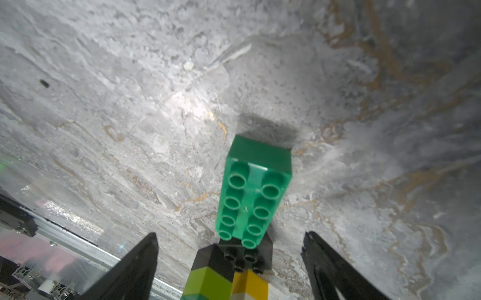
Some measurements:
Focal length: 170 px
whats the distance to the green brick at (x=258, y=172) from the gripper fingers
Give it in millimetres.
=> 44 millimetres.
